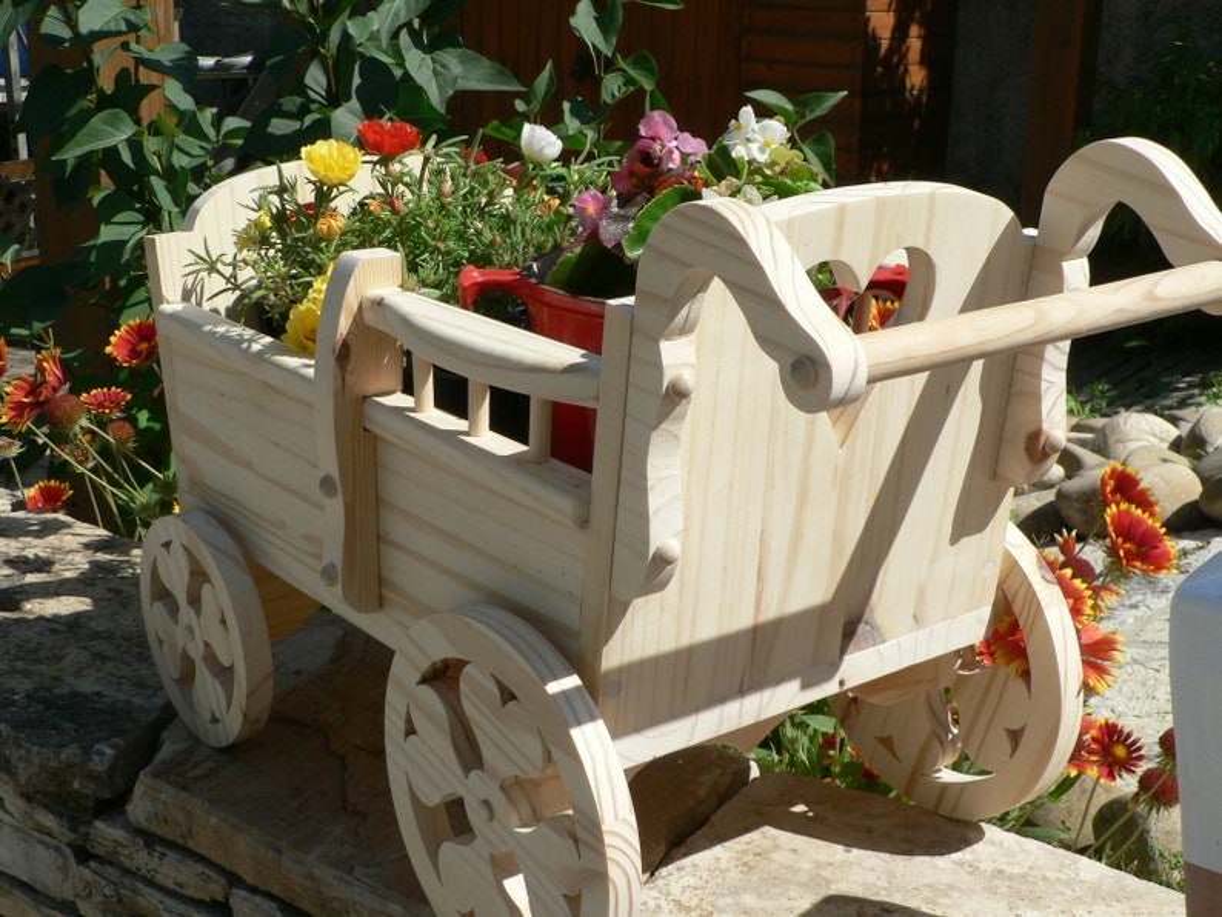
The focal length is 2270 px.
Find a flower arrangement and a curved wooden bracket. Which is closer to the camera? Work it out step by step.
Flower arrangement: at (500, 208), depth ≈ 176.4 cm
Curved wooden bracket: at (342, 425), depth ≈ 156.3 cm
Compare the depths: 156.3 < 176.4
Closer: curved wooden bracket
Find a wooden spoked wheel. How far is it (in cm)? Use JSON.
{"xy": [507, 773], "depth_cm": 148.2}
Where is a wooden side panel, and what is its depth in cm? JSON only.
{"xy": [813, 480], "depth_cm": 147.4}
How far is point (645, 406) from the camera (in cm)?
135.1
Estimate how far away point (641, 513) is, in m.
1.372
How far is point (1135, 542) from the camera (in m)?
1.739
